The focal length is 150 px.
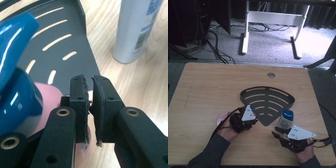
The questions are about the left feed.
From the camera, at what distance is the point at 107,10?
0.291 meters

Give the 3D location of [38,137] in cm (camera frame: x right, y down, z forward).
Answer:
(-2.0, 2.3, 6.5)

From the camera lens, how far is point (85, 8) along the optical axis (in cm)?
29.9

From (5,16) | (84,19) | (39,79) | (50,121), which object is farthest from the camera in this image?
(5,16)

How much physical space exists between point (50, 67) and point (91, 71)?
61 mm

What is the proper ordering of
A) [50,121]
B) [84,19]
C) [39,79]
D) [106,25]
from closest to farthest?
[50,121], [39,79], [84,19], [106,25]

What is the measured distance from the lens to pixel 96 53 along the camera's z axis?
0.784 feet

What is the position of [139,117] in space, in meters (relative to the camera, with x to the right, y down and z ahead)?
(0.024, 0.015, 0.070)

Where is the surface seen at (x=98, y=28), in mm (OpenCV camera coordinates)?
(25, -97, 268)

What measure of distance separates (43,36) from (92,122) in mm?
169

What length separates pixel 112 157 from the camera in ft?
0.539

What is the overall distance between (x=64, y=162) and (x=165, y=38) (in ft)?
0.844

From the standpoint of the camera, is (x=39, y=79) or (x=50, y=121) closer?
(x=50, y=121)

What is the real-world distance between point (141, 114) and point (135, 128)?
1.2 cm

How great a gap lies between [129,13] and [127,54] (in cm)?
6.0

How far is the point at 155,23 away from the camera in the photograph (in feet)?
0.872

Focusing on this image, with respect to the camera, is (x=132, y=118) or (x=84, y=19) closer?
(x=132, y=118)

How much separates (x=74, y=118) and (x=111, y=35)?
217 mm

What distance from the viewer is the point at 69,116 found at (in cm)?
7.1

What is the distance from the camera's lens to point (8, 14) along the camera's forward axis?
11.64 inches

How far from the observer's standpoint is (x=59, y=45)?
0.248m

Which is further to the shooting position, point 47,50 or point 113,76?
point 47,50

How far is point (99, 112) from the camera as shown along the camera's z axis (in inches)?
3.31
